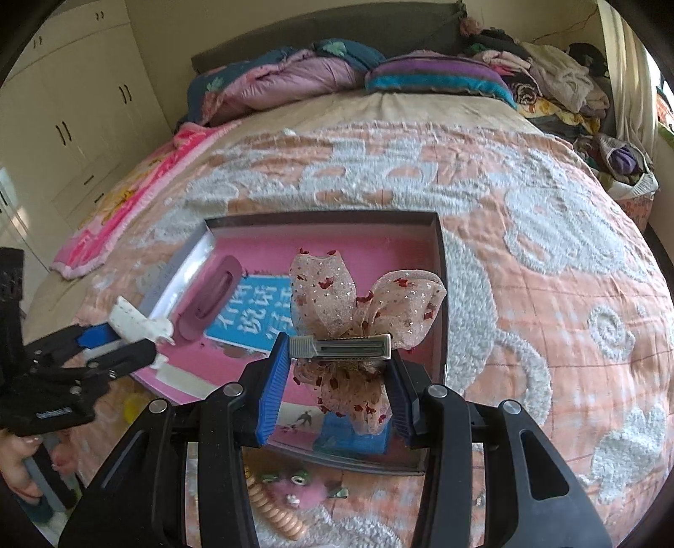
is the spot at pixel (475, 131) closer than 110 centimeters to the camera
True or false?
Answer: true
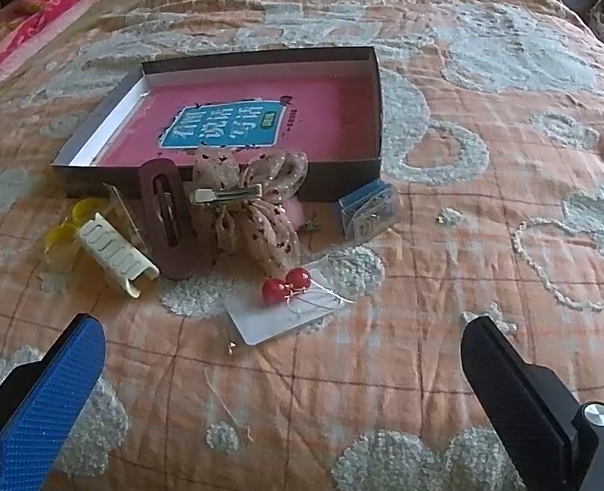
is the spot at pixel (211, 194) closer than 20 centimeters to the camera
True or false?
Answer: false
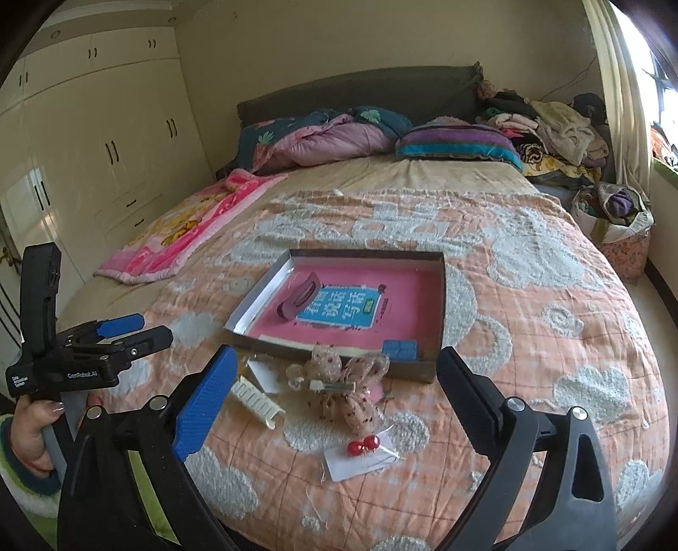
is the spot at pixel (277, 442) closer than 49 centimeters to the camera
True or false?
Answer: true
